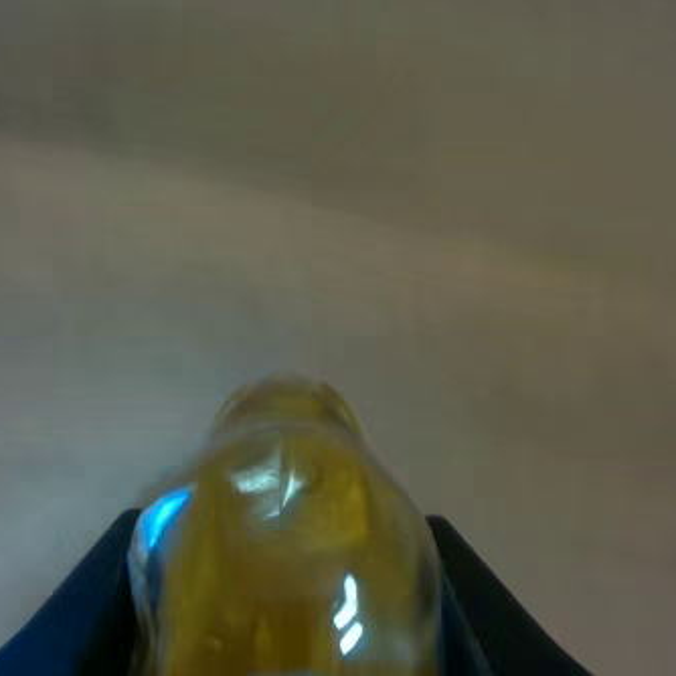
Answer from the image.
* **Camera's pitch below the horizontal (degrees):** 63°
